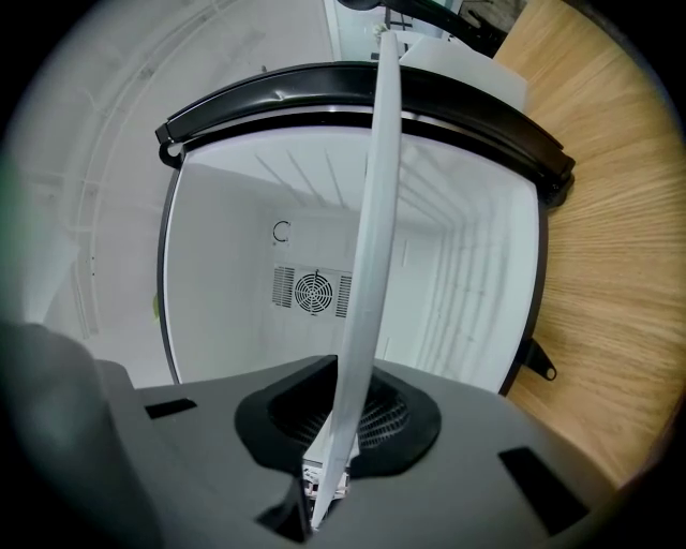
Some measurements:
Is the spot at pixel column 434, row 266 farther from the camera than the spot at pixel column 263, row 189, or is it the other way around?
Measured from the camera, the farther of the spot at pixel column 434, row 266 and the spot at pixel column 263, row 189 is the spot at pixel column 434, row 266.
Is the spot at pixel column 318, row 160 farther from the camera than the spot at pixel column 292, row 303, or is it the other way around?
Measured from the camera, the farther of the spot at pixel column 318, row 160 and the spot at pixel column 292, row 303 is the spot at pixel column 292, row 303.
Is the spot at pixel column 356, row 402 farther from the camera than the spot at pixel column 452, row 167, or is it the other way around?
Measured from the camera, the farther of the spot at pixel column 356, row 402 and the spot at pixel column 452, row 167 is the spot at pixel column 452, row 167.
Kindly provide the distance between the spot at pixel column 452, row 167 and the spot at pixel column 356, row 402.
The straight-line distance between the spot at pixel column 452, row 167 and the spot at pixel column 356, row 402 is 197 millimetres.
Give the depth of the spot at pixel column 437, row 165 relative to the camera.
The spot at pixel column 437, row 165 lies at roughly 122 millimetres from the camera.
